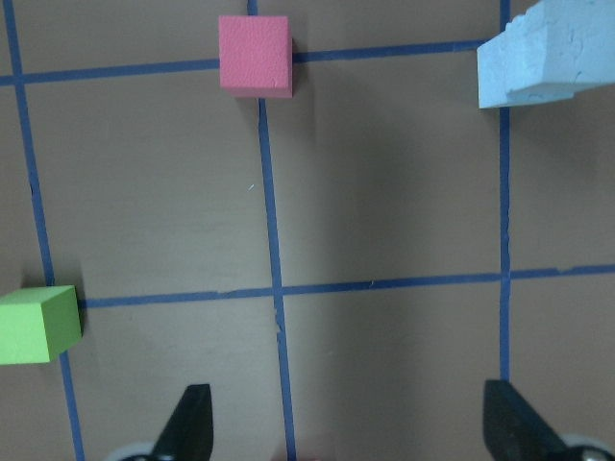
[INFO] camera range to the spot at x=424, y=20: 43.2 cm
[INFO] 3D dist the spot at x=100, y=95 to the spot at x=498, y=327: 47.7 cm
[INFO] measured distance the spot at x=308, y=281 to the spot at x=368, y=43: 24.7 cm
